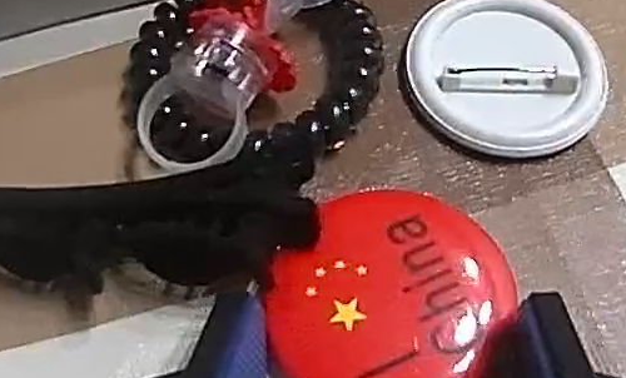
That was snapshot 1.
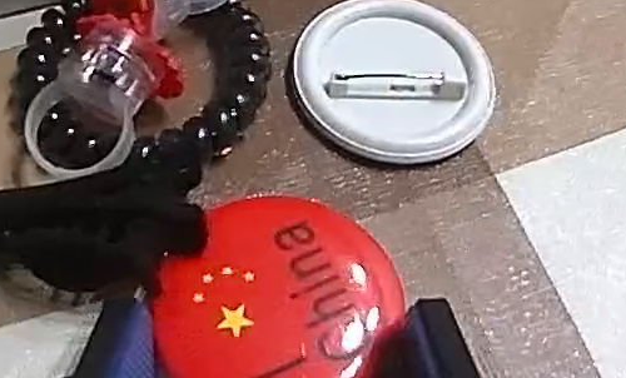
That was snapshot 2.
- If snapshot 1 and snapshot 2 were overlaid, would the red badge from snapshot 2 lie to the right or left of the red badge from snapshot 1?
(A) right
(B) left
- (B) left
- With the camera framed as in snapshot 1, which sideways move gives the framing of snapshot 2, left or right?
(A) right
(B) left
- (A) right
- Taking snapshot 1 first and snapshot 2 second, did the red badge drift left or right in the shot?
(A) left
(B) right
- (A) left
